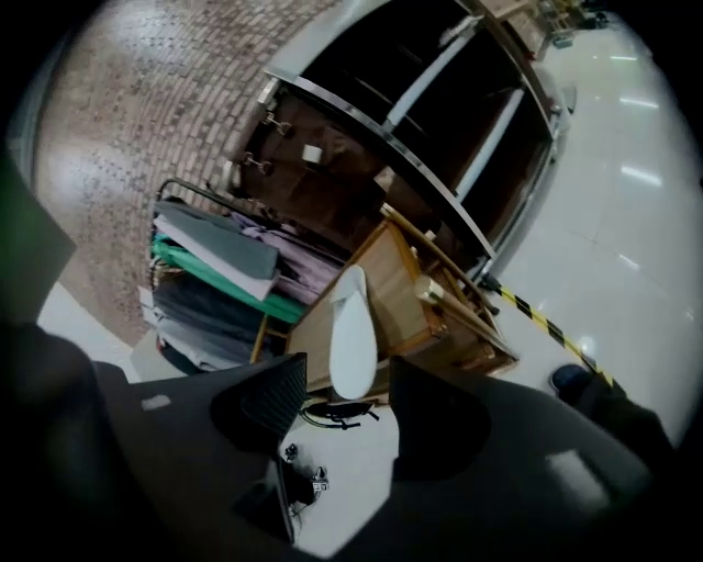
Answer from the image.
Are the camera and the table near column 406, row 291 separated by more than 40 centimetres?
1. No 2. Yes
1
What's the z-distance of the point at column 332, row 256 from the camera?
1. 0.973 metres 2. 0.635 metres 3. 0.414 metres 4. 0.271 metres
2
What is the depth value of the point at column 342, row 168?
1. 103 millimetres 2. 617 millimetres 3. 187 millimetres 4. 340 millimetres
4
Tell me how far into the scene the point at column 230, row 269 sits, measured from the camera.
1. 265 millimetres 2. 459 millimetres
2
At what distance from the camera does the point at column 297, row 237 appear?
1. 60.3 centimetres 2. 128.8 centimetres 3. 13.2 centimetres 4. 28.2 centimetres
1
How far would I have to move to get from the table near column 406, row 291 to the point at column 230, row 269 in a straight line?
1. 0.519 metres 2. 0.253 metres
1
